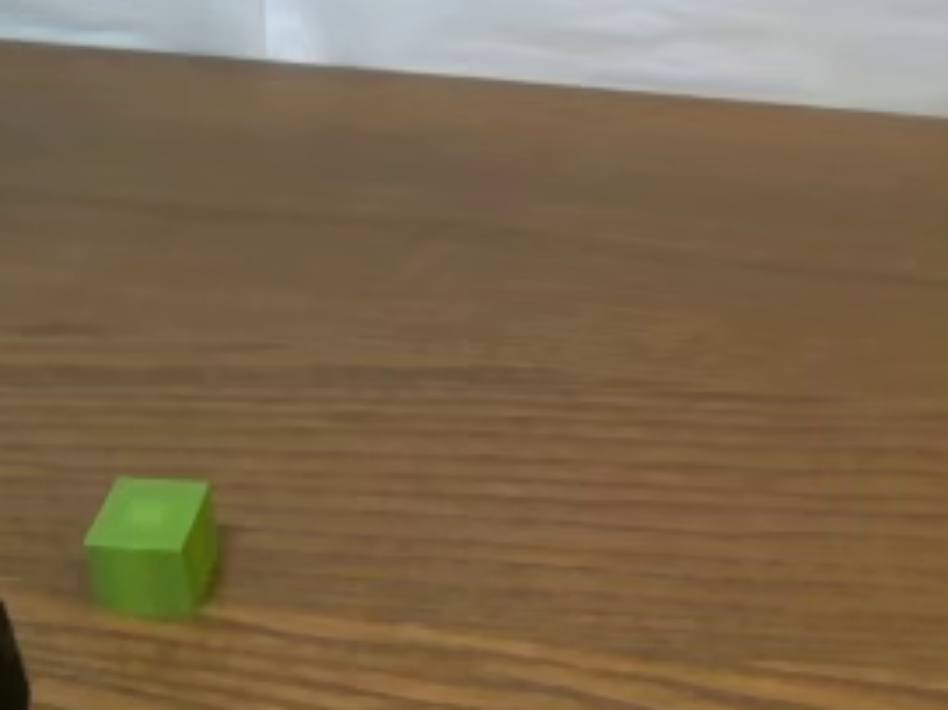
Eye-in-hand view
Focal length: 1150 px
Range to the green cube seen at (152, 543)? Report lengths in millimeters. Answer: 305
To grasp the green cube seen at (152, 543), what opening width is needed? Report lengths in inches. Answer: 1.4
